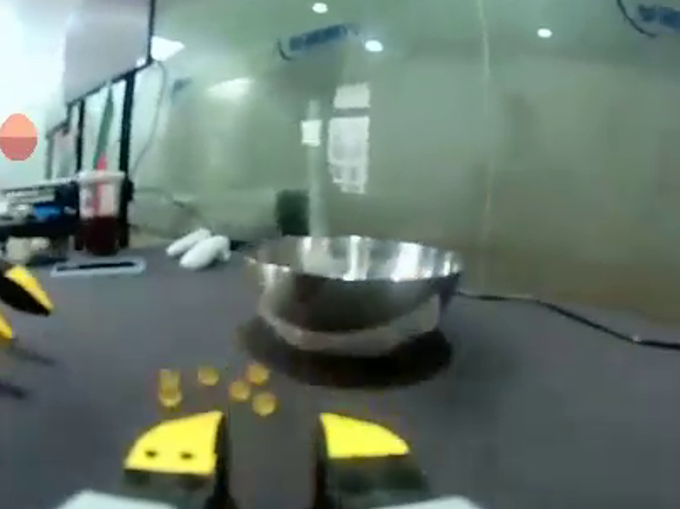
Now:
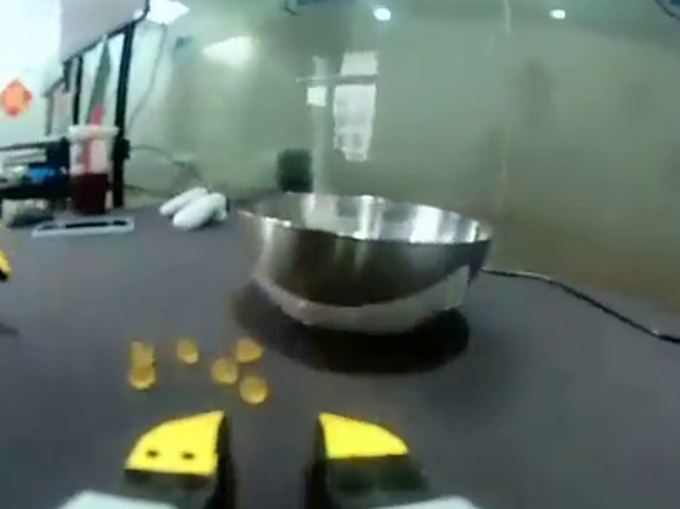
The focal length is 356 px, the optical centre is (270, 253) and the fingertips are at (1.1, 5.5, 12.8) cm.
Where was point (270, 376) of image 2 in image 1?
[278, 392]
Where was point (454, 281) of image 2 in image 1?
[427, 308]
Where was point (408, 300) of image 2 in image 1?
[390, 325]
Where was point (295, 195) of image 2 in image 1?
[292, 238]
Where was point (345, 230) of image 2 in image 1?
[337, 271]
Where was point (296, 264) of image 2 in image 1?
[295, 301]
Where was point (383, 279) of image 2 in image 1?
[369, 310]
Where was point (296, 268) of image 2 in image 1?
[295, 304]
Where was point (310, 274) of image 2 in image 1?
[307, 309]
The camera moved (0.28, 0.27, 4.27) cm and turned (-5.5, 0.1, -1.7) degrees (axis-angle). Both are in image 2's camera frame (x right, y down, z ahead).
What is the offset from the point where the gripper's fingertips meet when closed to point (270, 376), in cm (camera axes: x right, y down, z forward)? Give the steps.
In image 1: (278, 392)
Lens distortion: too large to triangulate
Depth by eye ~ 20.4 cm
Right of the camera ~ 0.0 cm
Down from the camera ~ 7.3 cm
From the fingertips = (right, down, depth) - fingertips = (0.0, 7.3, 20.4) - (1.1, 5.5, 12.8) = (-1.1, 1.8, 7.6) cm
Would closing now pinch that exact spot? no
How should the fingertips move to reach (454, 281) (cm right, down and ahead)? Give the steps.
In image 1: (427, 308)
Lens distortion: large, but it mostly cancels out here
Without the rotation = (427, 308) rotated by (5.5, -0.1, 1.7) degrees = (423, 278)
Shift in x = 423 - 454 = -31 px
Pixels from centre = 423 - 270 = 153 px
Depth = (focal length * move right - pixels from centre * move ahead) / shift = (356 * 0.28 - 153 * 4.27) / (-31) = (99.68 - 653.31) / (-31) = -553.63 / (-31) = 17.9 cm
Right of the camera ~ 10.2 cm
Down from the camera ~ 1.5 cm
From the fingertips = (right, down, depth) - fingertips = (10.2, 1.5, 17.9) - (1.1, 5.5, 12.8) = (9.1, -4.0, 5.1) cm
Would closing now pinch that exact spot? no
